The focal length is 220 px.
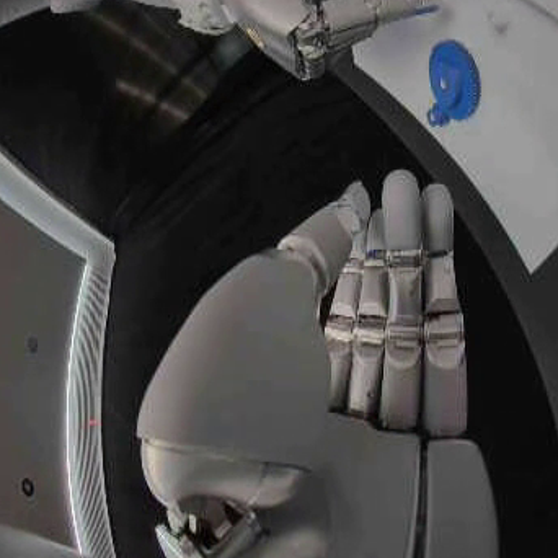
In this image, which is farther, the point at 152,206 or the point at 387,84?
the point at 152,206

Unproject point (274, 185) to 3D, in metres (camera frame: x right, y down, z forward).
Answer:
(-0.020, -0.298, 0.843)

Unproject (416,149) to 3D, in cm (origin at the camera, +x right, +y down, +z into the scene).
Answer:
(18.9, -14.7, 24.7)

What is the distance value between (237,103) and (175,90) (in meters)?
0.357

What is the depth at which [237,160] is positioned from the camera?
1.014 m

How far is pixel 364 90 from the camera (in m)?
0.310

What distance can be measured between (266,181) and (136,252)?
1.011 metres

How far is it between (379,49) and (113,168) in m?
1.543

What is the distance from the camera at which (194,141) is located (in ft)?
3.990

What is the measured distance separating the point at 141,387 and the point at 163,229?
0.698m

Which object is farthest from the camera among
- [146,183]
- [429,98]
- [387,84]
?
[146,183]

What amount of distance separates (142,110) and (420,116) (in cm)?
133.1

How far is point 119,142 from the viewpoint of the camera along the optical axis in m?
1.033

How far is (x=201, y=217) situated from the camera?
1.016 metres

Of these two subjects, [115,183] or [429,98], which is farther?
[115,183]

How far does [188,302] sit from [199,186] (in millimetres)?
523

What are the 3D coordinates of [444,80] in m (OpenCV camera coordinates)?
(0.145, -0.145, 0.130)

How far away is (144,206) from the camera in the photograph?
141.3 cm

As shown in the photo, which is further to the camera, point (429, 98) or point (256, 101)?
point (256, 101)

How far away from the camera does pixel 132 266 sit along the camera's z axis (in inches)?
49.84

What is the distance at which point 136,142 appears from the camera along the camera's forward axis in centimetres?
107.9

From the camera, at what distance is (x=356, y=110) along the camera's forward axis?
2.512 ft

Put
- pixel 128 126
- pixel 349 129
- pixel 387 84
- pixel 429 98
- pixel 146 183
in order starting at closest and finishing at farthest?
pixel 429 98
pixel 387 84
pixel 349 129
pixel 128 126
pixel 146 183
